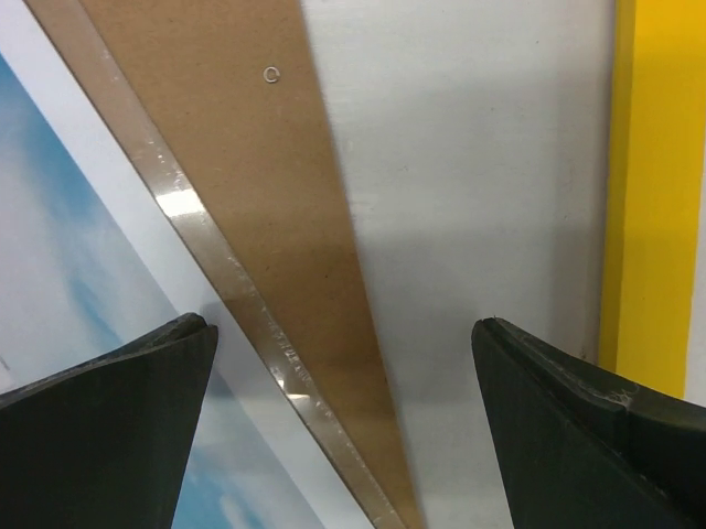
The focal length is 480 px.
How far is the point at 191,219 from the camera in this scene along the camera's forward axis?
15.2 centimetres

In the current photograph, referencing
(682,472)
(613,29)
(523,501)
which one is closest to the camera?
(682,472)

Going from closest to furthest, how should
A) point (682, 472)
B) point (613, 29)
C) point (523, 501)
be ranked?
point (682, 472), point (523, 501), point (613, 29)

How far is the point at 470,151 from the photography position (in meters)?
0.15

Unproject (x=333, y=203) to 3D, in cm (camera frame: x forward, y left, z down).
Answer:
(14.9, 0.6, -1.9)

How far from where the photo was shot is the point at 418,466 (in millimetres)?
165

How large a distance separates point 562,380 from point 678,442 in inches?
1.31

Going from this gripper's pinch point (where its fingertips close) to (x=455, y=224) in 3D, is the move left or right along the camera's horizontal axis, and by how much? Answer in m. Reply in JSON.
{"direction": "right", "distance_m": 0.036}

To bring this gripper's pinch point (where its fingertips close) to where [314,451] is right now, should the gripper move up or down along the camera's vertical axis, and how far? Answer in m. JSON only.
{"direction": "down", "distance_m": 0.047}

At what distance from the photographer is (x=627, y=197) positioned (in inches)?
5.18

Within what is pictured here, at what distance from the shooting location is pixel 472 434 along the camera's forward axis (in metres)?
0.16

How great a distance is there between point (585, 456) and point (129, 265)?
5.45 inches

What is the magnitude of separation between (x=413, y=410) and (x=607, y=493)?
0.09m

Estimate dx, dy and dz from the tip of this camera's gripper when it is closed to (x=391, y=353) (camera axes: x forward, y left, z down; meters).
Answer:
(0.009, -0.016, 0.011)

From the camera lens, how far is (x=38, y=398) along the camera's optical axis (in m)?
0.08

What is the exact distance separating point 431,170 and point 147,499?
11.5 centimetres

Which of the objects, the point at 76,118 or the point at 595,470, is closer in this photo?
the point at 595,470

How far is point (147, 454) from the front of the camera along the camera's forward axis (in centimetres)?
10.1

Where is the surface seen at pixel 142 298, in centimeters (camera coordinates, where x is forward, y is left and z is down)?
(15.7, 6.9, 1.1)

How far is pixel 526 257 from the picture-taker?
0.15 meters

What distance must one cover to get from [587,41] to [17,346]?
0.21 meters

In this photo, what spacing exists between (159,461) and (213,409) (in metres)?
0.06

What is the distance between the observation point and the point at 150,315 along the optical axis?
158mm

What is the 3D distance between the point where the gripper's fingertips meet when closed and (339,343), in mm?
11

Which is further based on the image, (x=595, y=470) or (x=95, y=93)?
(x=95, y=93)

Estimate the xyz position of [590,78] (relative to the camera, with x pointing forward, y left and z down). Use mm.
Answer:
(142, -71, -56)
